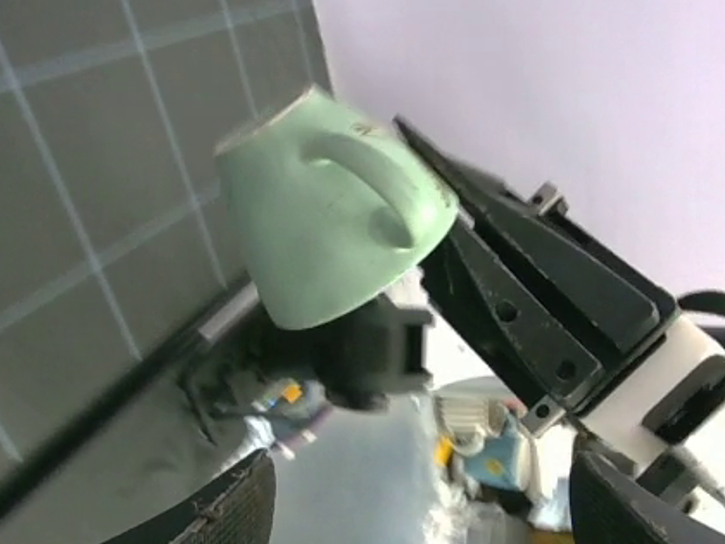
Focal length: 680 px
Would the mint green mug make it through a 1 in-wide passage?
No.
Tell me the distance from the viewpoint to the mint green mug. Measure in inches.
Looks like 8.5 in.
